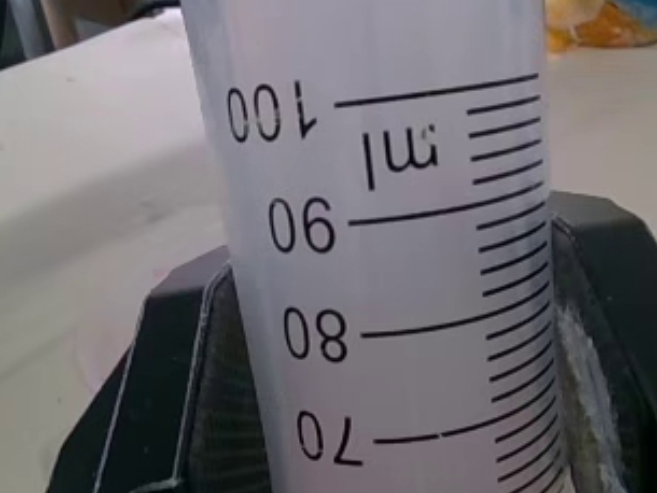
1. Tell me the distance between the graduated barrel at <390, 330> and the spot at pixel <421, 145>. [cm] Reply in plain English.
The distance separating the graduated barrel at <390, 330> and the spot at pixel <421, 145> is roughly 1.6 cm.
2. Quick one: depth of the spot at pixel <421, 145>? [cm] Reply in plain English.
From the viewpoint of this photo, the spot at pixel <421, 145> is 7.0 cm away.
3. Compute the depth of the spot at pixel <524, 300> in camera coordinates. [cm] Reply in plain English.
Relative to the camera, the spot at pixel <524, 300> sits at a depth of 7.5 cm.
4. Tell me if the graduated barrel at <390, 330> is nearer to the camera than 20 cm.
yes
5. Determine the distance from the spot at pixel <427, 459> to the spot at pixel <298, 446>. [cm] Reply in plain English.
As the crow flies, the spot at pixel <427, 459> to the spot at pixel <298, 446> is 1.2 cm.
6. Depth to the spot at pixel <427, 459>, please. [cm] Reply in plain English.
As far as I can tell, the spot at pixel <427, 459> is 7.7 cm from the camera.
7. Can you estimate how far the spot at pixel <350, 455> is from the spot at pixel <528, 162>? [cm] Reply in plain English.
distance from the spot at pixel <528, 162> to the spot at pixel <350, 455> is roughly 3.1 cm
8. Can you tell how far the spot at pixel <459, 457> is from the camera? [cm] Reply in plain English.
From where the picture was taken, the spot at pixel <459, 457> is about 7.7 cm away.
